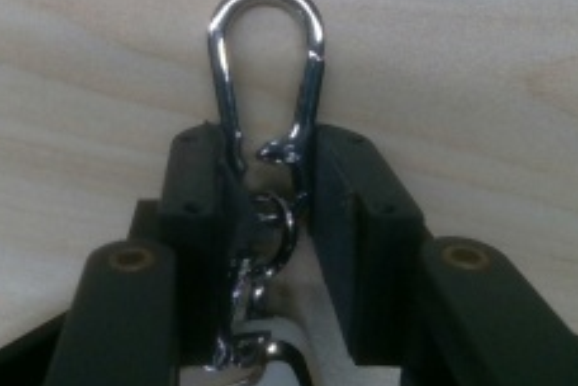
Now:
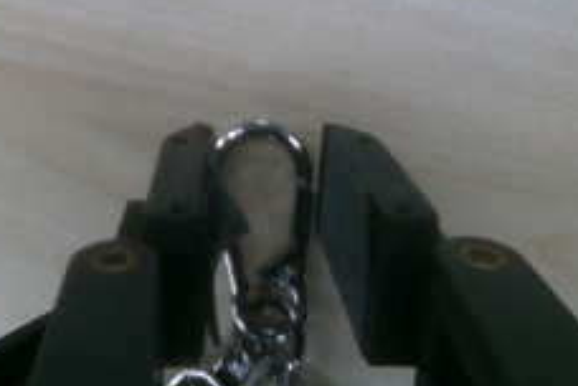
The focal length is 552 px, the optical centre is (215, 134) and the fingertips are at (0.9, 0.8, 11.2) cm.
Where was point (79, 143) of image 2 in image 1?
[14, 26]
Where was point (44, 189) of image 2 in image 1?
out of view
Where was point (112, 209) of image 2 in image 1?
[61, 94]
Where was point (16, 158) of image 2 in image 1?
out of view
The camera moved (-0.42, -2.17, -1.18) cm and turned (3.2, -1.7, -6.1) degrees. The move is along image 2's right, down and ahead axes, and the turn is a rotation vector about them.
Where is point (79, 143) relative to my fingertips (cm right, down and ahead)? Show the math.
In image 1: (14, 26)
Lens distortion: small
Without the rotation = (14, 26) rotated by (-3.2, 1.7, 6.1) degrees = (45, 39)
Shift in y = 39 - 143 = -104 px
Pixels from centre = 39 - 134 = -95 px
Depth = (focal length * move down - pixels from centre * move ahead) / shift = (552 * (-2.17) - (-95) * (-1.18)) / (-104) = (-1197.84 - 112.1) / (-104) = -1309.94 / (-104) = 12.6 cm
Right of the camera = (x - centre x) * depth / focal length = (79 - 215) * 12.6 / 552 = -3.1 cm
Down from the camera = (y - centre y) * depth / focal length = (143 - 134) * 12.6 / 552 = 0.2 cm
From the fingertips = (right, down, depth) - fingertips = (-3.1, 0.2, 12.6) - (0.9, 0.8, 11.2) = (-4.0, -0.6, 1.4) cm
Between the fingers? maybe
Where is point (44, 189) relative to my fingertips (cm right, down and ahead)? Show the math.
In image 1: out of view, so can't triangulate
Depth by eye: about 12.6 cm
Right of the camera = (x - centre x) * depth / focal length = (44 - 215) * 12.6 / 552 = -3.9 cm
Down from the camera = (y - centre y) * depth / focal length = (189 - 134) * 12.6 / 552 = 1.3 cm
From the fingertips = (right, down, depth) - fingertips = (-3.9, 1.3, 12.6) - (0.9, 0.8, 11.2) = (-4.8, 0.5, 1.4) cm
Between the fingers? maybe
